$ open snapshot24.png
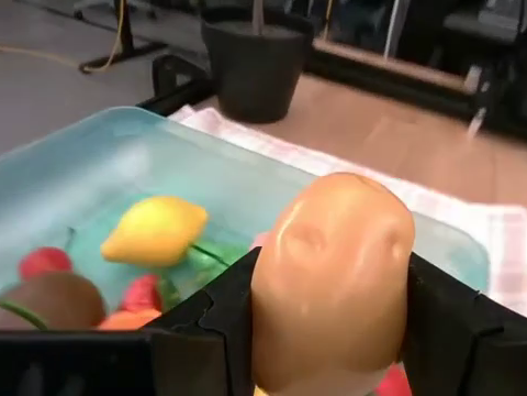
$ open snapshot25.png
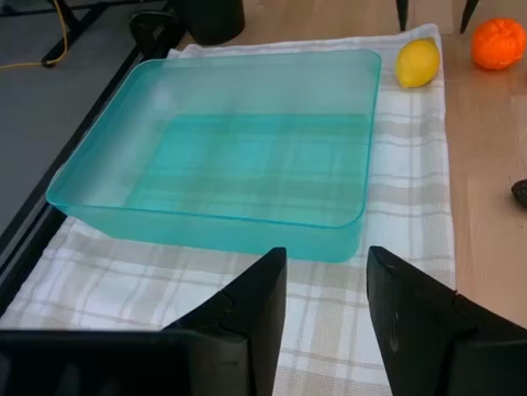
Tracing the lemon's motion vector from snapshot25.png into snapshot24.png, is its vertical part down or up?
down
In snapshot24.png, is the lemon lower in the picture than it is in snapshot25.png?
yes
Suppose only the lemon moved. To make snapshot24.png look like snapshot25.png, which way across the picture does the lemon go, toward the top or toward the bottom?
toward the top
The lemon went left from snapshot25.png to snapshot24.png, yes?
yes
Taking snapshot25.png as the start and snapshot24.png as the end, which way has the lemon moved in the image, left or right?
left
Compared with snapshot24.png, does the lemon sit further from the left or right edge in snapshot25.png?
left
